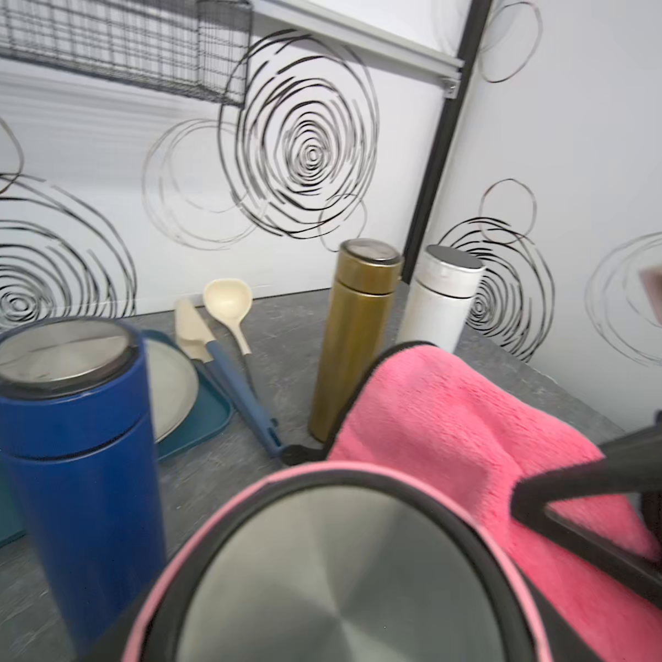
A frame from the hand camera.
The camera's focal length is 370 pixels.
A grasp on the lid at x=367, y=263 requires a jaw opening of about 6 centimeters.
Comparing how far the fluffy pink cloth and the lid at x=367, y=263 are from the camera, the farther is the lid.
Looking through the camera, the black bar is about 79 centimeters away.
